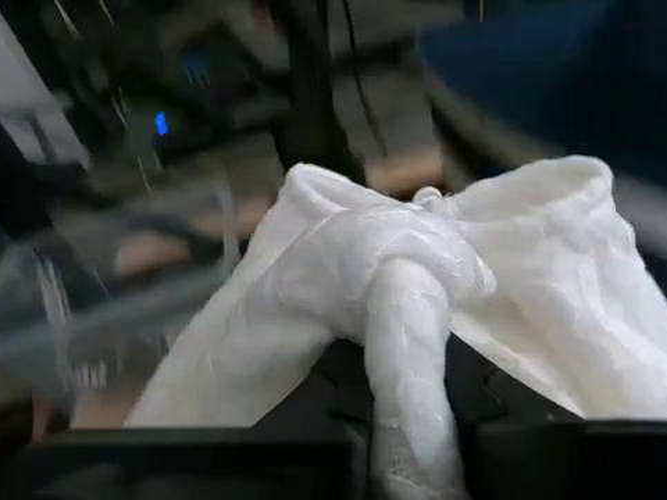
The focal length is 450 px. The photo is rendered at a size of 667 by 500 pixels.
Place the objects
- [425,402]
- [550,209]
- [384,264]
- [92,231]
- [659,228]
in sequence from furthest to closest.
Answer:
[92,231] → [659,228] → [550,209] → [384,264] → [425,402]

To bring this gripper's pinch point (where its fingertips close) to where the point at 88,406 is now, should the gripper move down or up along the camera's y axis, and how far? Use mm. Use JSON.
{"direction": "down", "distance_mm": 156}

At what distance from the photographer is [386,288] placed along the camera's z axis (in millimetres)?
85

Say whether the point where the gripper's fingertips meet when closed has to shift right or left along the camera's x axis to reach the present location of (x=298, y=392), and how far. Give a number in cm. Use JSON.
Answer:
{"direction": "left", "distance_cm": 2.0}

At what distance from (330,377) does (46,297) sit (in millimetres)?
581

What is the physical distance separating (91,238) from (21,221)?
0.240ft

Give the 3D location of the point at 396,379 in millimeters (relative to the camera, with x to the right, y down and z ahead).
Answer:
(10, 20, 68)

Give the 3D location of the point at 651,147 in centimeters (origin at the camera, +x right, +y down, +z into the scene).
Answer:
(37.5, -12.0, 51.2)

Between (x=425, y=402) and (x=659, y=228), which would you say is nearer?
(x=425, y=402)

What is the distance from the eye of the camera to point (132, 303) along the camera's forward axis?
1.309 ft

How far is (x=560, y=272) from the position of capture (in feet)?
0.390

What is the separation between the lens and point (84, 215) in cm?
54.6

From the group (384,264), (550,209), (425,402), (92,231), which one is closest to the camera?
(425,402)

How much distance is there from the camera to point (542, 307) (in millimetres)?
115

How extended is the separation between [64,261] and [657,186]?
1.949 ft

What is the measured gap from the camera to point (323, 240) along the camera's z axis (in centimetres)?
10.2

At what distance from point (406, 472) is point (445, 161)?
1.611 ft

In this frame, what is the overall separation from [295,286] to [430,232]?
3.3 centimetres

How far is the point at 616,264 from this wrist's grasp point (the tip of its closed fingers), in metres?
0.070

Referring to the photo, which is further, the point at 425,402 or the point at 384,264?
the point at 384,264

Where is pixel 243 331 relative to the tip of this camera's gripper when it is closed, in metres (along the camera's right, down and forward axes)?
(-0.037, 0.001, 0.001)

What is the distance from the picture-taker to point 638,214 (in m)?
0.222

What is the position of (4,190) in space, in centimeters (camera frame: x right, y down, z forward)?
(-35.5, -6.4, 49.9)

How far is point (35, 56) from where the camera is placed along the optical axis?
2.931 m

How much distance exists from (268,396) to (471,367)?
0.166ft

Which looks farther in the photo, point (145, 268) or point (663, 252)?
point (145, 268)

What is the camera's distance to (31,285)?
0.517m
